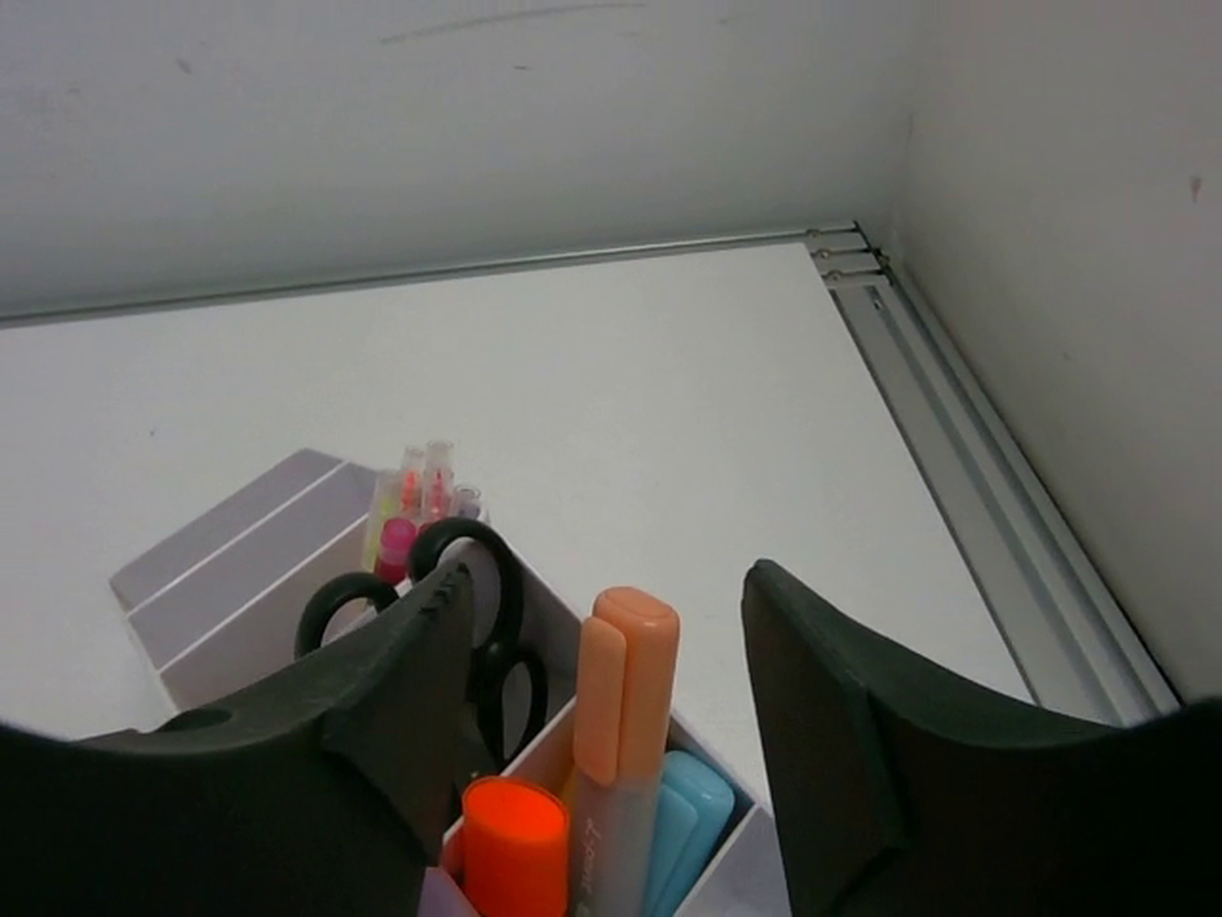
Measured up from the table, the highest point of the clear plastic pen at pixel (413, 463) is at 0.133 metres.
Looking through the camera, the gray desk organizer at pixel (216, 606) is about 0.260 metres away.
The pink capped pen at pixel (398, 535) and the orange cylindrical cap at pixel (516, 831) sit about 0.084 metres from each other.
